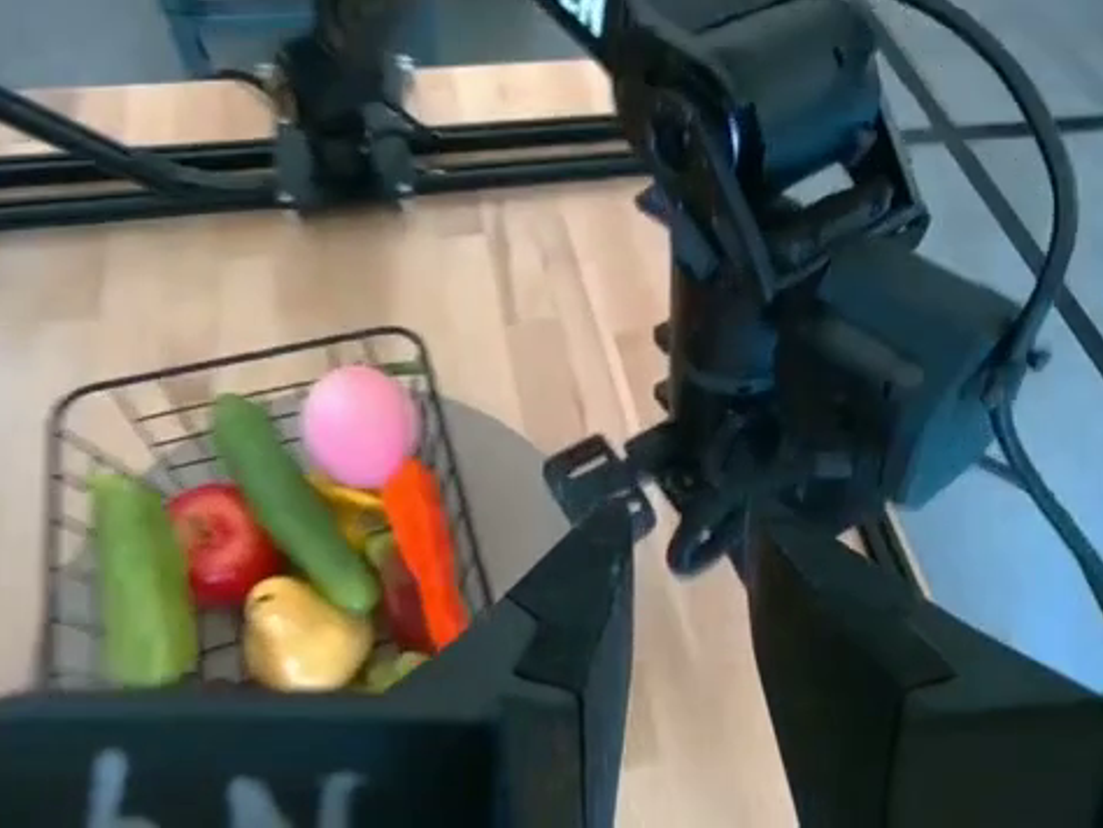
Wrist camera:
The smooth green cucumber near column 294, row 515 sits 46.2 centimeters from the camera.
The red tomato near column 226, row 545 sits 46.8 centimeters from the camera.
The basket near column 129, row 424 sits 58.1 centimeters from the camera.
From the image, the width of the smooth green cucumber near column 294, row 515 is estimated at 3.9 centimeters.
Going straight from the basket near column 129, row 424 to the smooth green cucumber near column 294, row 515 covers 22.3 centimeters.
